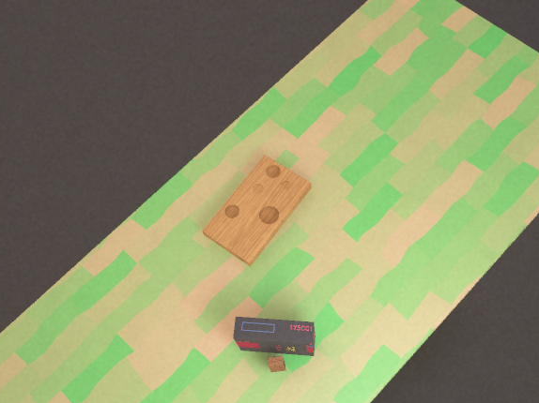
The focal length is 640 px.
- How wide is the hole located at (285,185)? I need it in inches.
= 0.7
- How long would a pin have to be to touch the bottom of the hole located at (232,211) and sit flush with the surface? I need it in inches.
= 0.4
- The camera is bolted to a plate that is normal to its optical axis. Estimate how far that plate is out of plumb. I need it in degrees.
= 64
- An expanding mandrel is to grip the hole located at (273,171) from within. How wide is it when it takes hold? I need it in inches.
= 1.2
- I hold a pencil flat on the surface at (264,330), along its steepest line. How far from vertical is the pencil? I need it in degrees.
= 90
